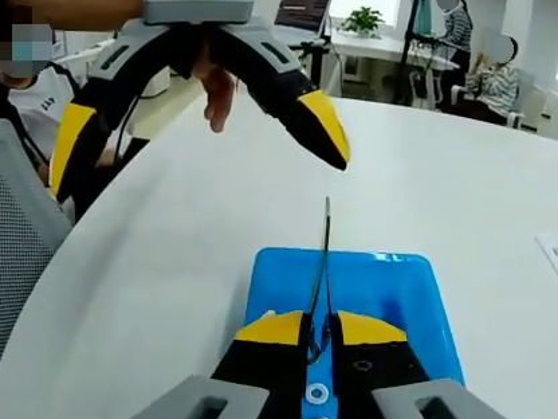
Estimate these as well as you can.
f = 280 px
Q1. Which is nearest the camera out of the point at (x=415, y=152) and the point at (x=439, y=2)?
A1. The point at (x=415, y=152) is nearer.

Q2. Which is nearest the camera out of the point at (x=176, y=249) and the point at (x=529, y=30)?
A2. The point at (x=176, y=249) is nearer.

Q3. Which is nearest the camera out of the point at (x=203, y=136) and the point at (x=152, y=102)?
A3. The point at (x=203, y=136) is nearer.

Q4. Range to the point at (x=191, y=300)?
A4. Depth: 21.9 cm.

